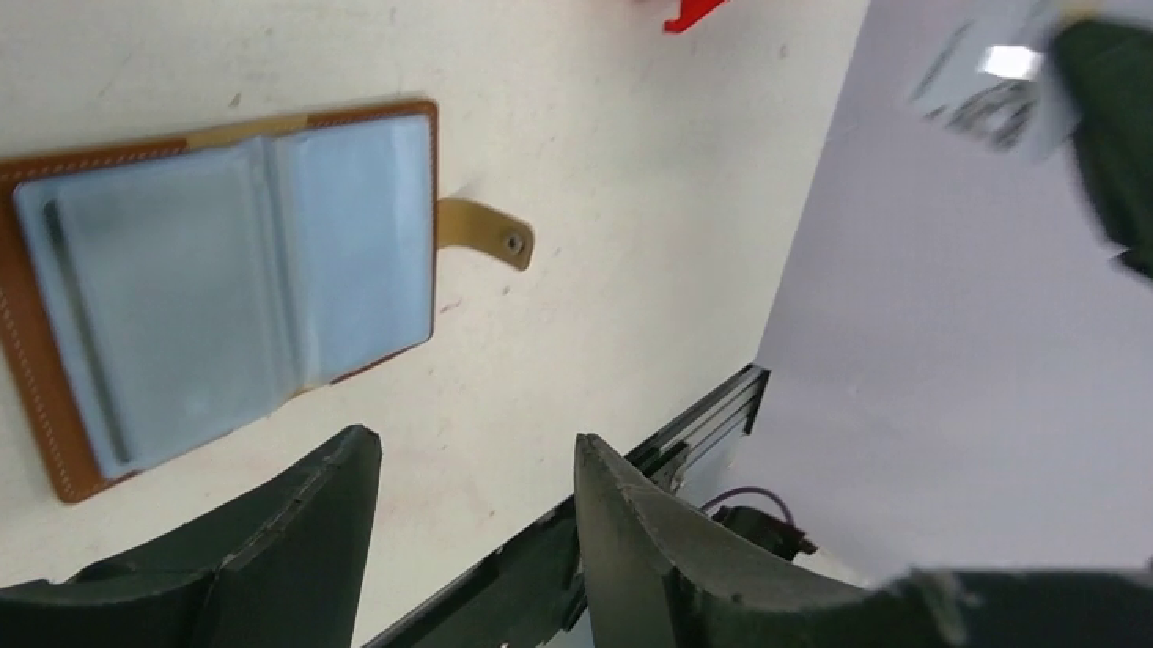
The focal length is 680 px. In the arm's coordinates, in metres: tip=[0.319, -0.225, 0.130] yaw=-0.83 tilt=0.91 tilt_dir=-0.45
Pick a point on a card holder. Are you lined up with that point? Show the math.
Card holder: at (206, 263)
Where the gripper would land, going straight down: (204, 291)
Offset right in the image ≈ 0.002 m
Offset up in the image ≈ 0.009 m
Image right, in the arm's axes = (cos(yaw), sin(yaw)) = (cos(-0.83), sin(-0.83)) = (0.675, -0.738)
Image up, in the arm's axes = (-sin(yaw), cos(yaw)) = (0.738, 0.675)
Move = offset right × image right + offset up × image up = 0.002 × (0.675, -0.738) + 0.009 × (0.738, 0.675) = (0.008, 0.005) m
Target = tip + move = (0.319, -0.225) + (0.008, 0.005) = (0.327, -0.220) m
Distance to move = √(0.008² + 0.005²) = 0.009 m
Lined up (within 0.02 m)? 0.009 < 0.02, so yes
